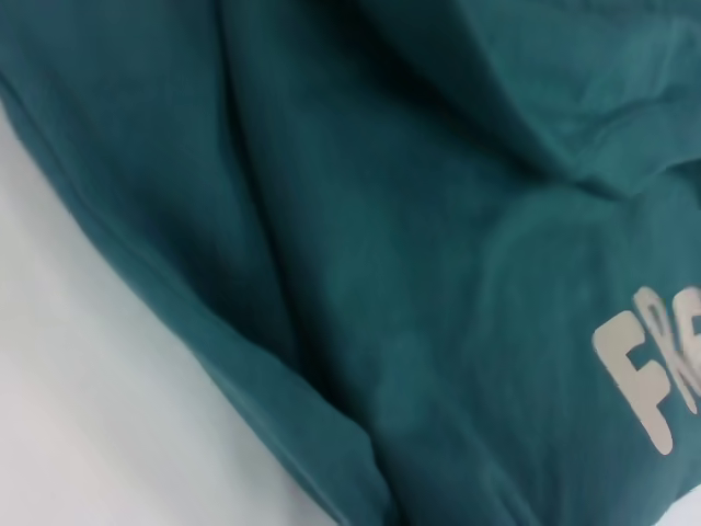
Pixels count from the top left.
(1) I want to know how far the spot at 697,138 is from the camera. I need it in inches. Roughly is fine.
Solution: 12 in
